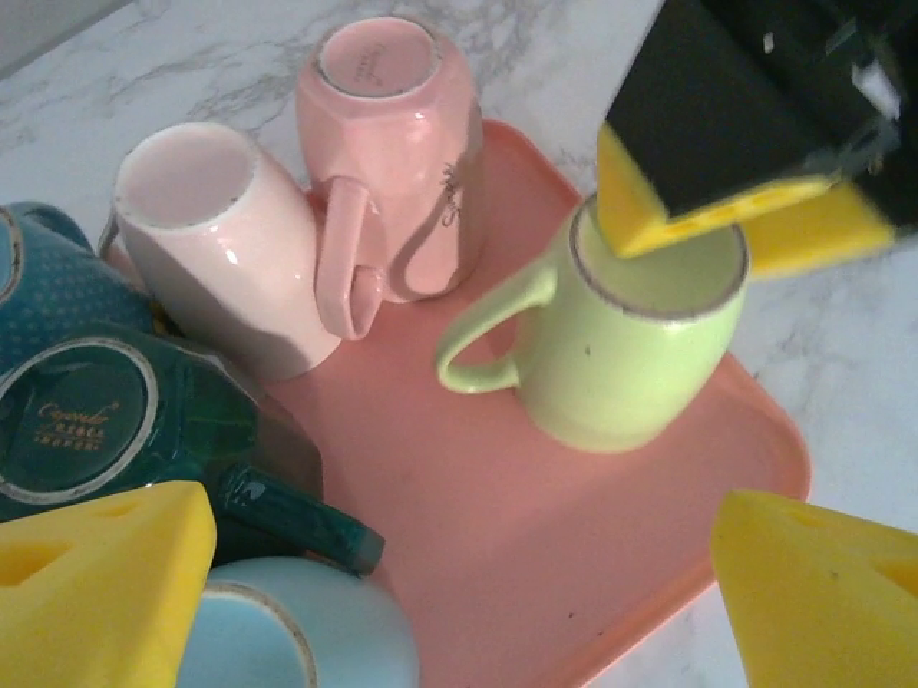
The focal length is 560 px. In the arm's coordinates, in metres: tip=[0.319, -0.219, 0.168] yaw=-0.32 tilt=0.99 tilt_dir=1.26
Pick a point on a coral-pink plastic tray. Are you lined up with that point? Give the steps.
Coral-pink plastic tray: at (474, 531)
Where the gripper would land if it went straight down: (470, 584)
Gap right in the image ≈ 0.002 m
Gap up in the image ≈ 0.022 m
Image right, in the arm's axes = (cos(yaw), sin(yaw)) = (cos(-0.32), sin(-0.32)) = (0.949, -0.315)
Image up, in the arm's axes = (-sin(yaw), cos(yaw)) = (0.315, 0.949)
Move = gap right · image right + gap up · image up = 0.002 · (0.949, -0.315) + 0.022 · (0.315, 0.949) = (0.009, 0.020) m
Goal = tip + move = (0.319, -0.219) + (0.009, 0.020) = (0.328, -0.199) m
Length of the move = √(0.009² + 0.020²) = 0.022 m
Lined up (within 0.02 m)? 0.022 ≥ 0.02, so no
